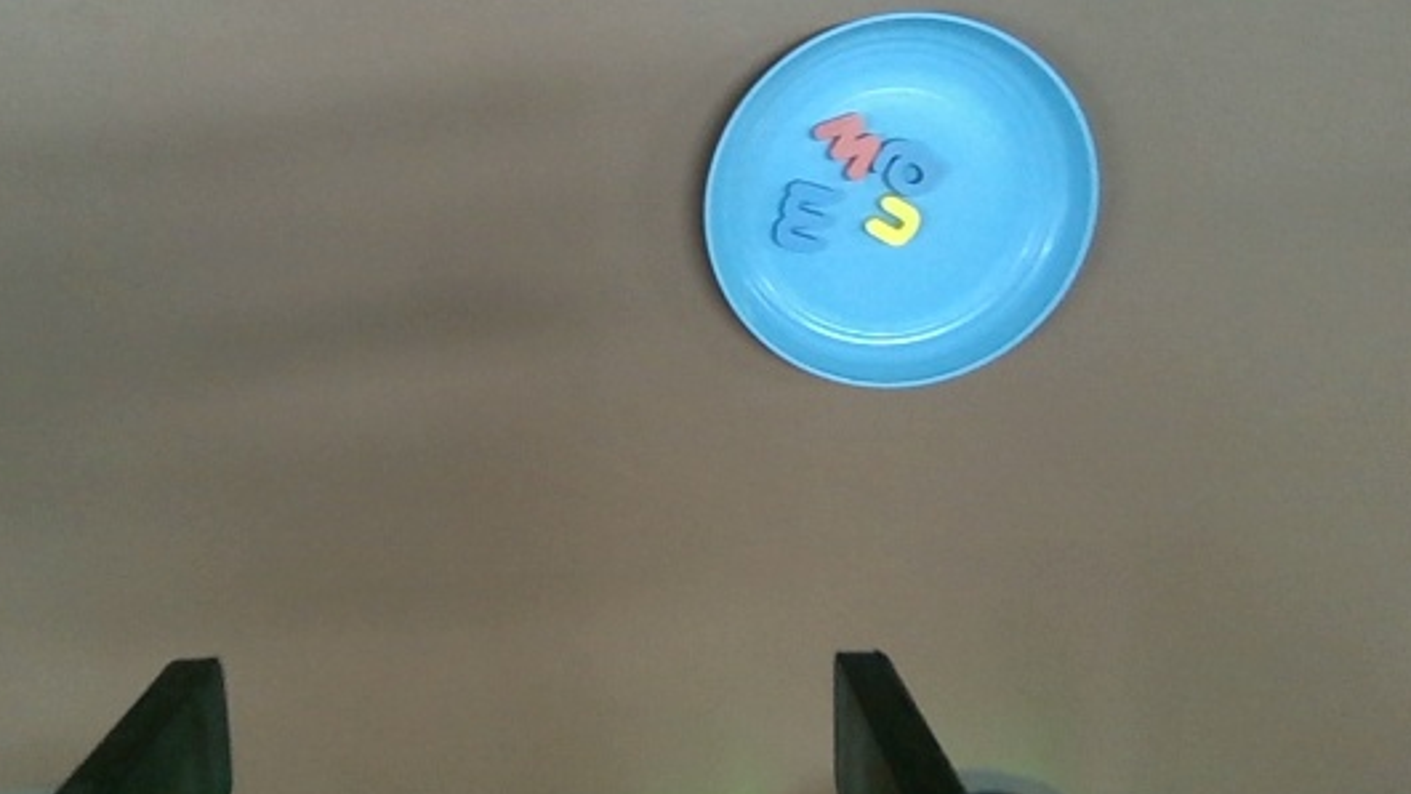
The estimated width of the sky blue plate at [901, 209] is 196 mm.
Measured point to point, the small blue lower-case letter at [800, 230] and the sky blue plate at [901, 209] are 54 mm apart.
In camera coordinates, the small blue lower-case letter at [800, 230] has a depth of 552 mm.
